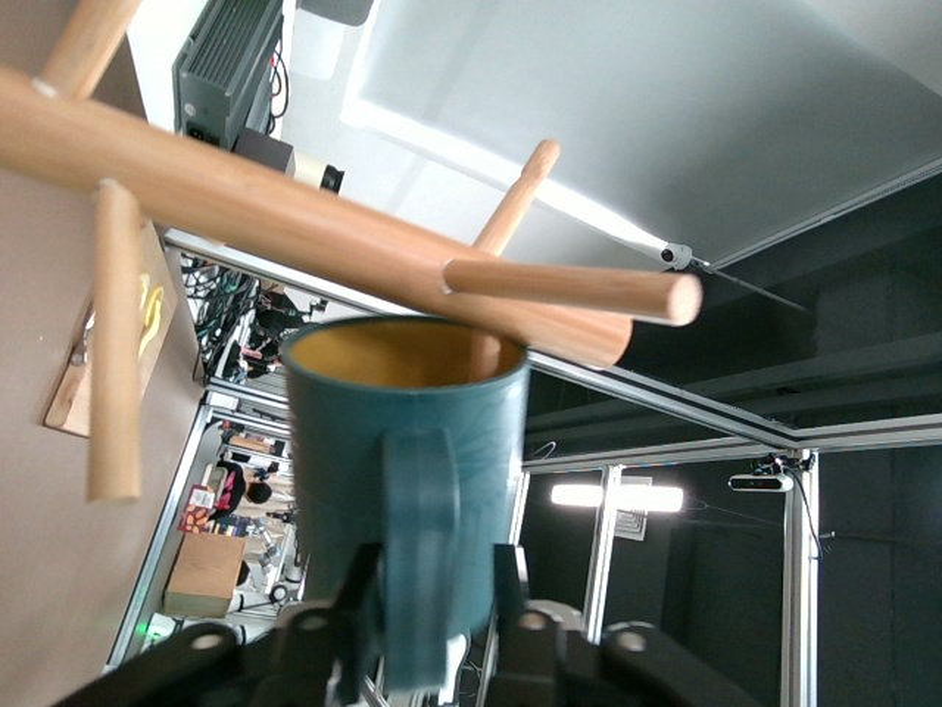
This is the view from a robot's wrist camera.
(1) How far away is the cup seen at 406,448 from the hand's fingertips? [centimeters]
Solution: 5.2
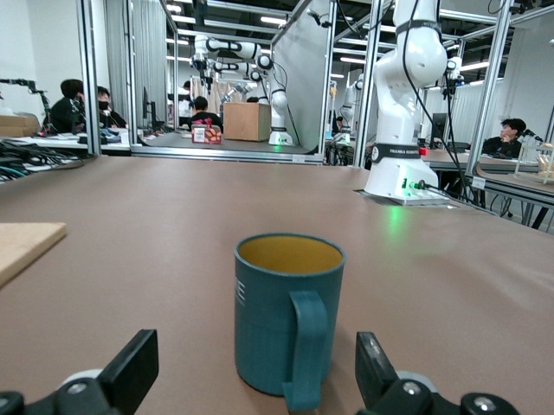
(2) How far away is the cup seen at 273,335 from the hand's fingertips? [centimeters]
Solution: 5.3
